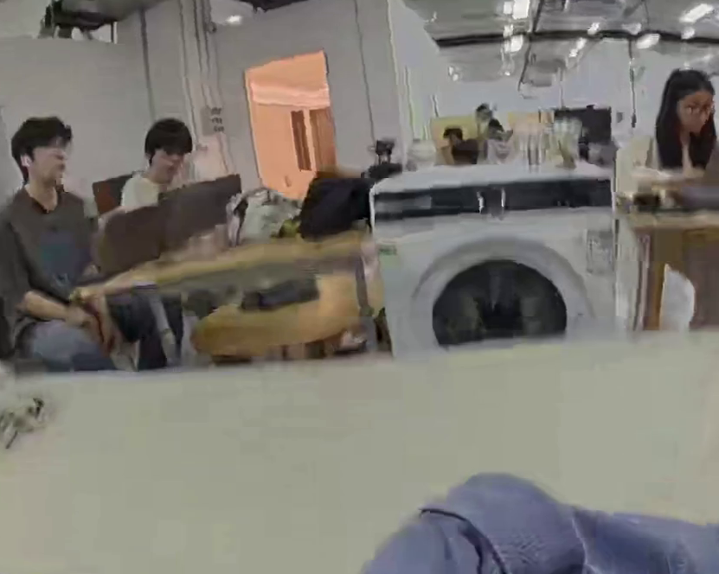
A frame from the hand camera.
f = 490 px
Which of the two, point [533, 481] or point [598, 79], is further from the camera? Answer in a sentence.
Point [598, 79] is the farther one.
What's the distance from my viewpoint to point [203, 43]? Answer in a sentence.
I'd say 18.9 feet.
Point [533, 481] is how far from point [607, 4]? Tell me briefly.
Approximately 26.7 feet.
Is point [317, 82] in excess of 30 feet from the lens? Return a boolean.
False
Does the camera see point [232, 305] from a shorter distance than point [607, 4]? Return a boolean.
True
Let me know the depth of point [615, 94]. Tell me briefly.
Approximately 21.6 feet.
